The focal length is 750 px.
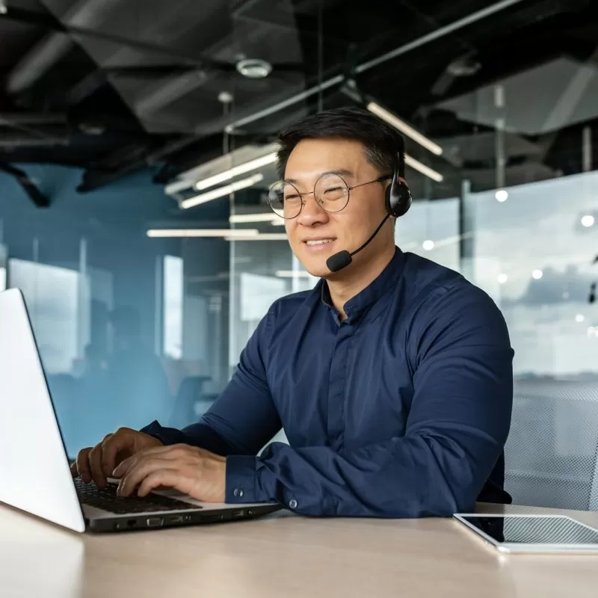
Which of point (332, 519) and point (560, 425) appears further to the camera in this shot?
point (560, 425)

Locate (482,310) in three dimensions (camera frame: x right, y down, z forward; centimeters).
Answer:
(35, 2, 143)

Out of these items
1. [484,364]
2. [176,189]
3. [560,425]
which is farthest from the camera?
[176,189]

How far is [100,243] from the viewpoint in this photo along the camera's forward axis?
17.0ft

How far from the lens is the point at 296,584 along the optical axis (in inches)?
28.7

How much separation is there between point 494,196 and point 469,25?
115 cm

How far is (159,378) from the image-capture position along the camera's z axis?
5.20 metres

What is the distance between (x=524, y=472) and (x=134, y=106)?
14.6ft

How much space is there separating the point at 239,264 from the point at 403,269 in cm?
339

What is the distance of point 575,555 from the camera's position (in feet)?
2.88

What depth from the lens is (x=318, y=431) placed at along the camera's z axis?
161 cm

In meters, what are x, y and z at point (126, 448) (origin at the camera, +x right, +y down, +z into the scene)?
(-0.32, 0.28, 1.40)

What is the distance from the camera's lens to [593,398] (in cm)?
153

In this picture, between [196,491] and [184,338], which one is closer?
[196,491]

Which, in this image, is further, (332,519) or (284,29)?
(284,29)

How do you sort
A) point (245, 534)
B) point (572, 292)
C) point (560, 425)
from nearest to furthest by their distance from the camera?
point (245, 534) → point (560, 425) → point (572, 292)

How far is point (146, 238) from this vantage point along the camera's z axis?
206 inches

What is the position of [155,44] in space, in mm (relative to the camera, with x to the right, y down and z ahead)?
(-1002, -1782, 5223)

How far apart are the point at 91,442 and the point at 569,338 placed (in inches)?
124

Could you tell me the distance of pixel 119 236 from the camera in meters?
5.19

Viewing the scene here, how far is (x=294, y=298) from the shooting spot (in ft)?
6.17

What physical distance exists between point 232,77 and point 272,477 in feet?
14.6

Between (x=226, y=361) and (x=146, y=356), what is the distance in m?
0.57
